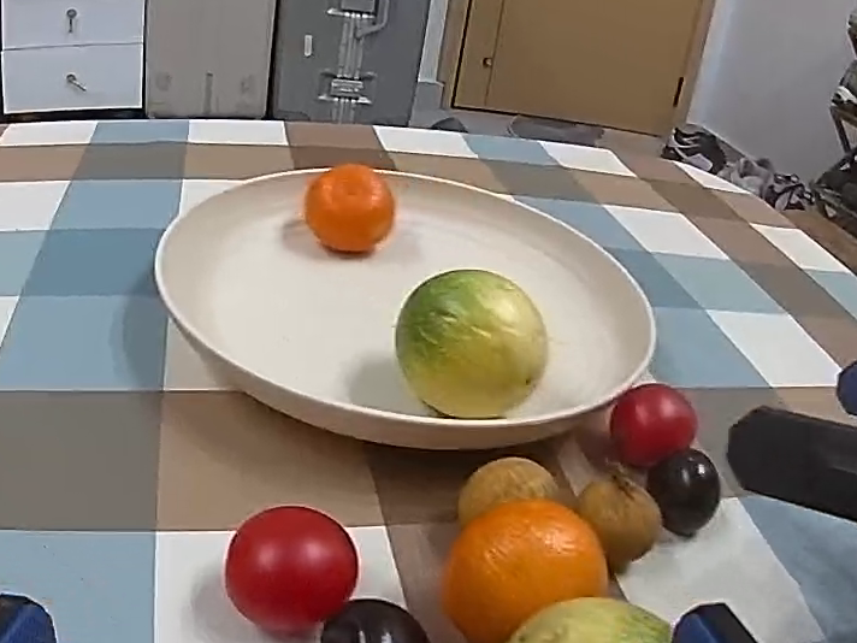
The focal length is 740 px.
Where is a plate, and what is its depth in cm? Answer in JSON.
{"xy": [291, 322], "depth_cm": 32.8}
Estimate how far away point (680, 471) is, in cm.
24.8
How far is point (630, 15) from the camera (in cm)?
251.0
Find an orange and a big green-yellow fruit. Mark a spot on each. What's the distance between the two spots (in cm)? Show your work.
Orange: at (532, 555), depth ≈ 18.6 cm
Big green-yellow fruit: at (472, 343), depth ≈ 25.0 cm
Offset in the image plane ≈ 5.9 cm
Depth offset = 25.0 − 18.6 = 6.4 cm
Distance = √(offset in the image plane² + depth offset²) = √(5.9² + 6.4²) = 8.7 cm
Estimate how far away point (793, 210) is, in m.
1.852
